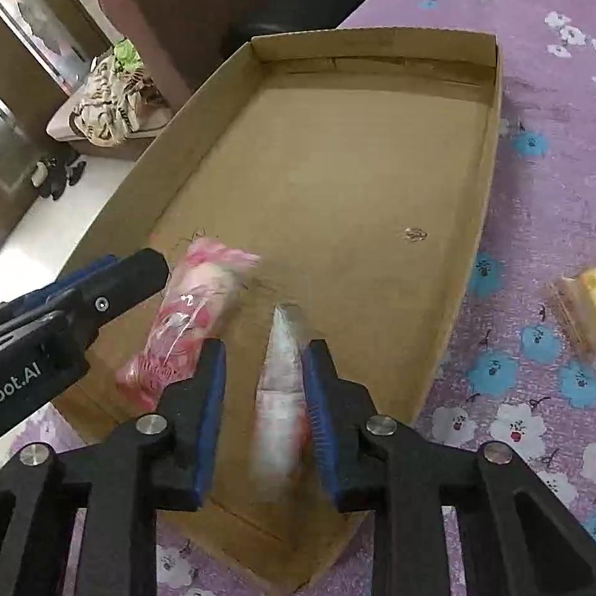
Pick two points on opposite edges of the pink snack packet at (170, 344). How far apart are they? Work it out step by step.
Real span: about 9.0 cm
Endpoints: (136, 403), (227, 246)
Span in the image = sqrt((227 - 136)^2 + (403 - 246)^2) = 181 px
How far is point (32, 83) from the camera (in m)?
2.326
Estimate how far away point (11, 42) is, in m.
2.078
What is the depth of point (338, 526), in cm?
11.6
